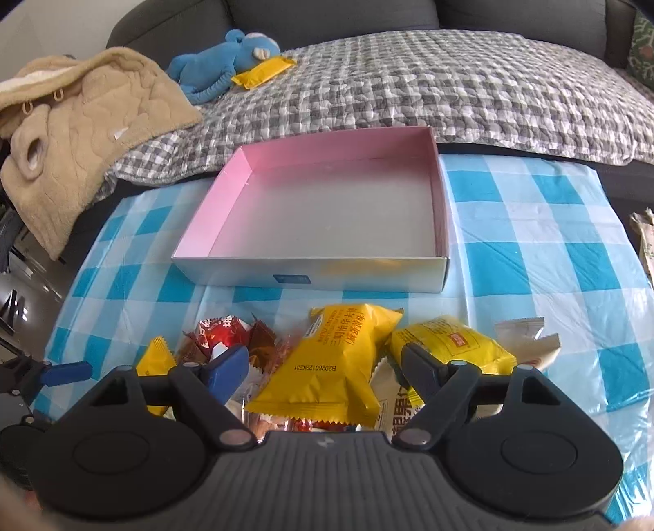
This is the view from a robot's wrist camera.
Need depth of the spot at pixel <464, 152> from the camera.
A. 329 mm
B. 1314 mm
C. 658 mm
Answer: A
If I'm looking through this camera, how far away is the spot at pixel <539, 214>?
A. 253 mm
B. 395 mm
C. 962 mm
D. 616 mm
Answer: A
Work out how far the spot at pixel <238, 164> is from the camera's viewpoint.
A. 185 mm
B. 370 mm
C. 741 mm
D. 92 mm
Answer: B
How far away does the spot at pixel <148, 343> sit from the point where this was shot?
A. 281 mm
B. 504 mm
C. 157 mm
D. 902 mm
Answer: A
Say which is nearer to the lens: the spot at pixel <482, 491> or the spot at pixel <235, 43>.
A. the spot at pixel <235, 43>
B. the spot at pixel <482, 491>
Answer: B
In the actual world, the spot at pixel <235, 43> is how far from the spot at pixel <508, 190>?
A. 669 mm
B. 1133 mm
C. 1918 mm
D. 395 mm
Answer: A
